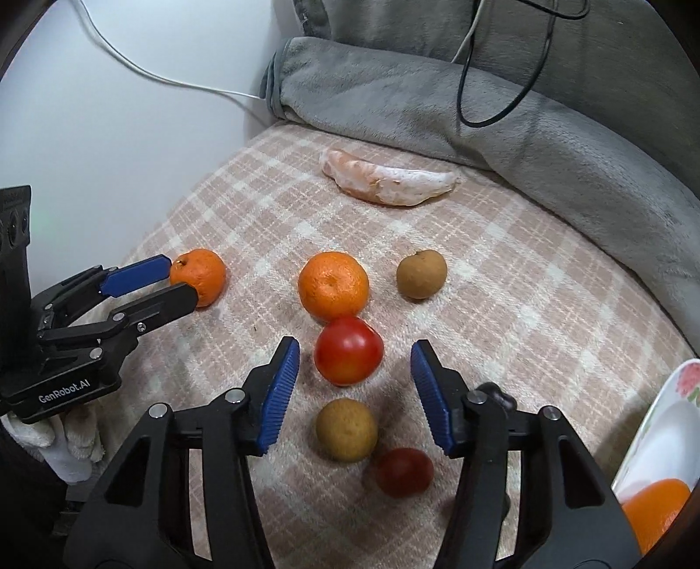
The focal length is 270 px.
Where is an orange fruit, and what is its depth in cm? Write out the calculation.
Location: (334, 283)
Edges: (298, 292), (367, 277)
Apparent size = sqrt((367 - 298)^2 + (292 - 277)^2) = 71 px
Actual size ≈ 3.5 cm
Distance = focal length * actual size / apparent size = 270 * 3.5 / 71 = 13.3 cm
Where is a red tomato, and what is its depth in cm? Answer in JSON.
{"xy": [348, 350], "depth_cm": 11.3}
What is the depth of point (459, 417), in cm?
6.9
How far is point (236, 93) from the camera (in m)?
0.23
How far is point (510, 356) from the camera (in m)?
0.12
